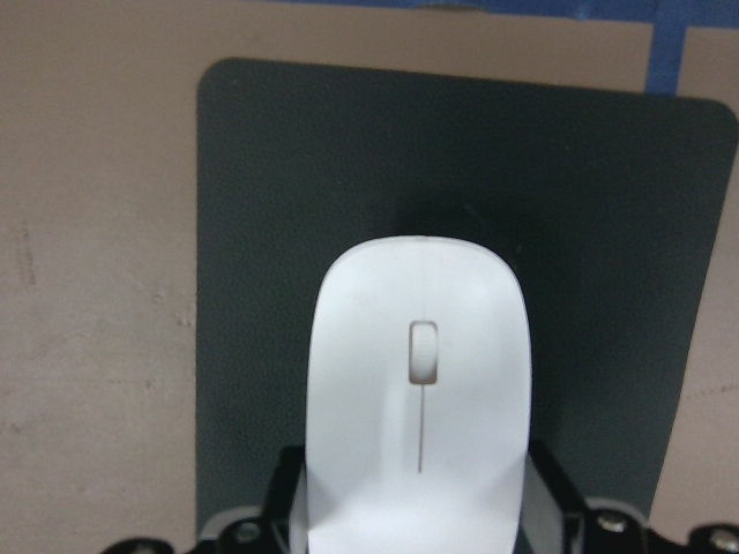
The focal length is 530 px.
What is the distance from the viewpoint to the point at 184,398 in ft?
0.591

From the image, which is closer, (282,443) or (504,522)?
(504,522)

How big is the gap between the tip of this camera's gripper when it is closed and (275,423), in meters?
0.052

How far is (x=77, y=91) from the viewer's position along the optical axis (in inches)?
6.14

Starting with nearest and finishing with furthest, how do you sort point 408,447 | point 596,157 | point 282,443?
point 408,447
point 596,157
point 282,443

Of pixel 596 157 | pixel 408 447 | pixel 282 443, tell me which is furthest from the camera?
pixel 282 443

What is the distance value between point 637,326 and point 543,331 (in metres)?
0.032

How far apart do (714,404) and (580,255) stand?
0.075 metres

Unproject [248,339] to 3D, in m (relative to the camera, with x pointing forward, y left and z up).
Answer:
(0.175, 0.042, -0.022)

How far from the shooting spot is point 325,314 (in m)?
0.141

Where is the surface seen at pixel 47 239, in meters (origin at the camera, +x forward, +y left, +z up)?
(0.166, 0.103, 0.011)

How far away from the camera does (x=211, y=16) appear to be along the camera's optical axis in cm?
15.2

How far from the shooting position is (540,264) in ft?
0.563

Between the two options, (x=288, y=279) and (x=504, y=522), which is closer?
(x=504, y=522)

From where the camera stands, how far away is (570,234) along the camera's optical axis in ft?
0.556

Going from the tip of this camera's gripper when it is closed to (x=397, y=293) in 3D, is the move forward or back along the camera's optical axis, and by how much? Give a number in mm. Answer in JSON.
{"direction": "back", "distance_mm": 19}

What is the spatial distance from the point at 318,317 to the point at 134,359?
7.5 centimetres

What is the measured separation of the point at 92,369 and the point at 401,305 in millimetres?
110

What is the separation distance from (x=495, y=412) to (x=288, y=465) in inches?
2.24

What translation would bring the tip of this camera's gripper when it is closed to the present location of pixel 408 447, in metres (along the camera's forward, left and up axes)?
(-0.017, 0.002, 0.013)

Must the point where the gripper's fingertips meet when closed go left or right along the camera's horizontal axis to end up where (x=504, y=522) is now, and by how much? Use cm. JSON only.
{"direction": "right", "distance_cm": 2.4}

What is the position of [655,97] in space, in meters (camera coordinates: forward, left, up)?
(0.160, -0.084, 0.053)

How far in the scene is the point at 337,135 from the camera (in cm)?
16.1

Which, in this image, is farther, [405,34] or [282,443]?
[282,443]

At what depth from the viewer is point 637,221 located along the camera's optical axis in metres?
0.169

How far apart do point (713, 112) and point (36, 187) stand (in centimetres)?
20.8

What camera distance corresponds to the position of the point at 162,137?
0.160m
